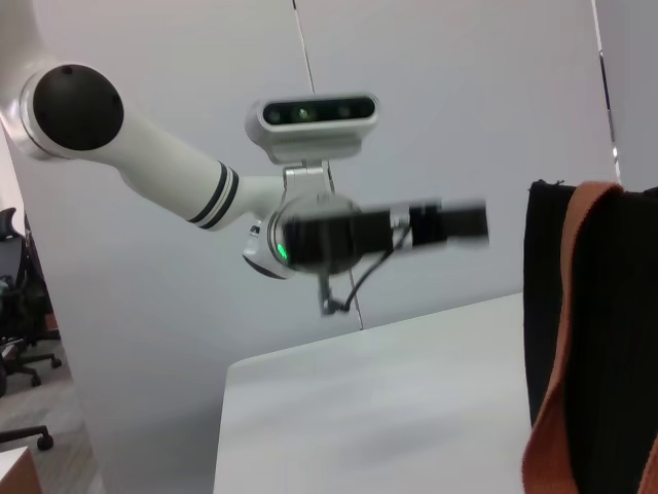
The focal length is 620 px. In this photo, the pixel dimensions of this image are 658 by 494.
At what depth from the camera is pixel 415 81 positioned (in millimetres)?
866

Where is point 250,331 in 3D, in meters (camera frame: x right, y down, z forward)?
(-0.119, 0.116, 0.862)

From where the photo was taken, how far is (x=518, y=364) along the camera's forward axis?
626 millimetres

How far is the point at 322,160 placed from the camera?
56.8cm

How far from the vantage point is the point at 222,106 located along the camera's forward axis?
0.83 metres

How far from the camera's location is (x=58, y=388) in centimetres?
355.3

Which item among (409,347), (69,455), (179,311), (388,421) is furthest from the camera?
(69,455)

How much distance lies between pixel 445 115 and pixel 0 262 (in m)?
3.82

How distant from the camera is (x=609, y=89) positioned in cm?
89.8

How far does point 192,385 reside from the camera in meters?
0.86

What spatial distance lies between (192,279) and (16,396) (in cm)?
324.1

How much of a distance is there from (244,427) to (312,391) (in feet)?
0.29

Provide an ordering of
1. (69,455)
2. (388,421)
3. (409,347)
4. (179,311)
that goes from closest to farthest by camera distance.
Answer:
(388,421), (409,347), (179,311), (69,455)

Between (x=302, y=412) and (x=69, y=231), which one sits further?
(x=69, y=231)

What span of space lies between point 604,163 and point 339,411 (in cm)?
57.1

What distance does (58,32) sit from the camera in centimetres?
79.6

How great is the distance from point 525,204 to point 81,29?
0.65 metres

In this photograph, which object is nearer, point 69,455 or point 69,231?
point 69,231

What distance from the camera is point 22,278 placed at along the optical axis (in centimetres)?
394.9

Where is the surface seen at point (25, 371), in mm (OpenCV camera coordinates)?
(-1878, 740, 3800)

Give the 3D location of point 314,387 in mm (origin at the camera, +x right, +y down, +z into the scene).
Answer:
(-24, 151, 677)

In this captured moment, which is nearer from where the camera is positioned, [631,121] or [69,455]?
[631,121]

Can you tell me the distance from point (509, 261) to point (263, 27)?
18.73 inches
